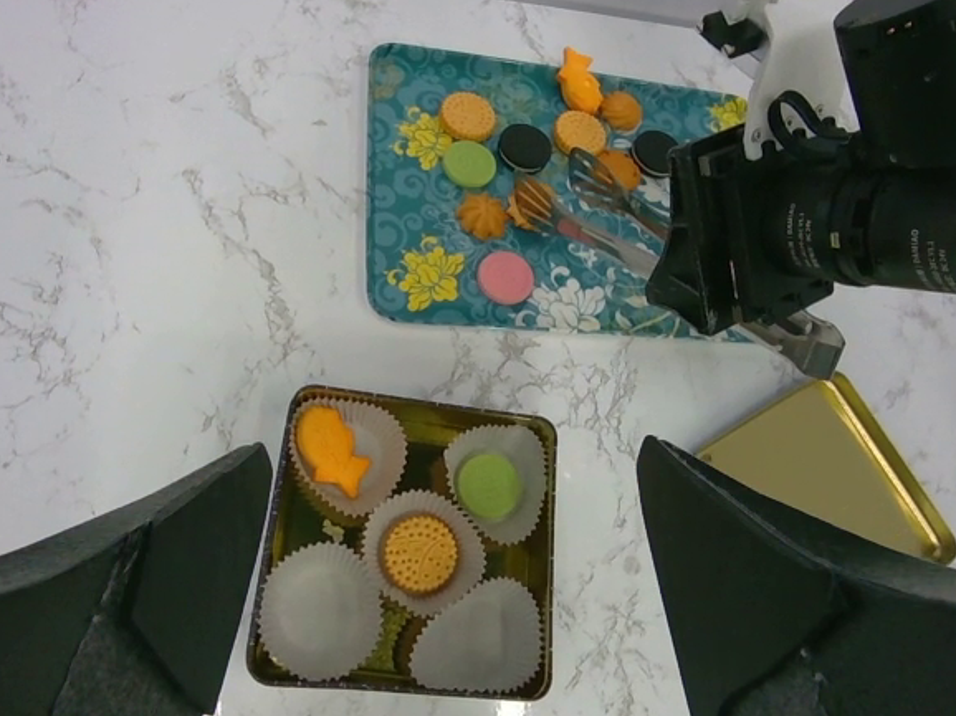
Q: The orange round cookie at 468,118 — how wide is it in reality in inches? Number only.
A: 1.9
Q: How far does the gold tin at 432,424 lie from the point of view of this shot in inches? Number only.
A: 16.9
